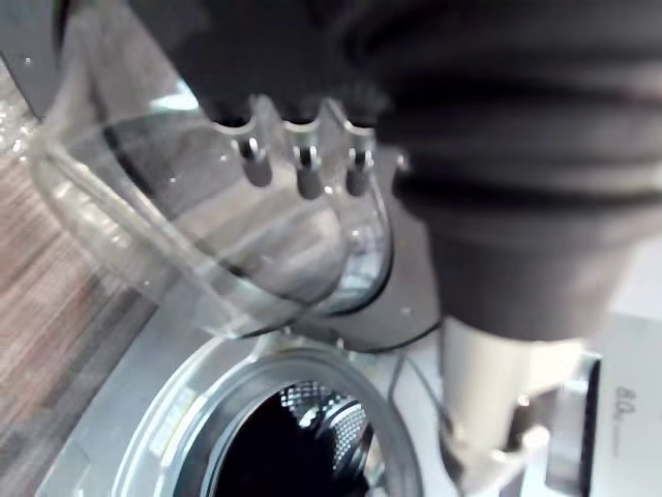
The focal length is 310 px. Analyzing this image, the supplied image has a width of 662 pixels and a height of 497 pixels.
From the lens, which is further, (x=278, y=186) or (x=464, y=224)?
(x=278, y=186)

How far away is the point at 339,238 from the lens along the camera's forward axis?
25.6 centimetres

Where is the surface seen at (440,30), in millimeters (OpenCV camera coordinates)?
(14, -32, 45)

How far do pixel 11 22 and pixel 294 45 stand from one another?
0.305m

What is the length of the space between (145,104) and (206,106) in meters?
0.149

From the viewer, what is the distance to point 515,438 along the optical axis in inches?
2.74

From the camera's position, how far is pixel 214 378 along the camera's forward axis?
0.443m

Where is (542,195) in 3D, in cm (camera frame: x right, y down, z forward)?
(3.1, -0.9, 4.7)

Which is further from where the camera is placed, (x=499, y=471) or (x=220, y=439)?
(x=220, y=439)

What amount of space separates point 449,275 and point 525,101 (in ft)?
0.103

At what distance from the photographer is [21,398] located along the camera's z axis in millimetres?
515

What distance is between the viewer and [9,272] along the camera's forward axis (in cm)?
49.7

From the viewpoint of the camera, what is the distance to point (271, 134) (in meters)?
0.197

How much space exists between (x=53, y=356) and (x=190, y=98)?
0.606 m

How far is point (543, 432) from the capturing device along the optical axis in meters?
0.068

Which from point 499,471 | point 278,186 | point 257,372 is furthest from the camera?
point 257,372

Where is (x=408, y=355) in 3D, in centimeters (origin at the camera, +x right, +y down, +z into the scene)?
(7.3, 10.7, 33.2)

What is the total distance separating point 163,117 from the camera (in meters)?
0.216

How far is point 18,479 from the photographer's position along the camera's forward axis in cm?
47.5

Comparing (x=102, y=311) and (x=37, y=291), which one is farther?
(x=102, y=311)

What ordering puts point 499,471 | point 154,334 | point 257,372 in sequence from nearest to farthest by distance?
point 499,471 < point 257,372 < point 154,334

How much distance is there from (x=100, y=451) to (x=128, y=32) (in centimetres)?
53.1

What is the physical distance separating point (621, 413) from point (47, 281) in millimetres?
776
